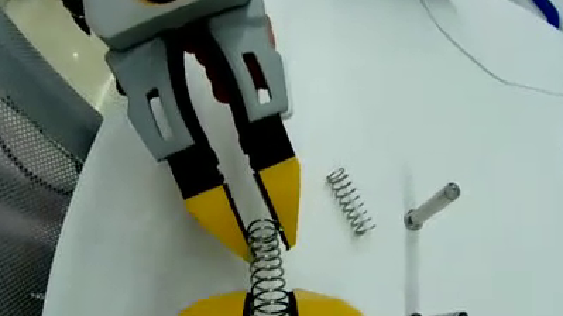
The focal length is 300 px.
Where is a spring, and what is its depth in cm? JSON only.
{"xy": [342, 186], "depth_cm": 21.3}
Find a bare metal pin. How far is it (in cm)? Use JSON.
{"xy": [449, 193], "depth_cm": 16.0}
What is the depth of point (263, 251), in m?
0.145
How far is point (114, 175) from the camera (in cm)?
21.5
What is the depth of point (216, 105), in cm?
25.5
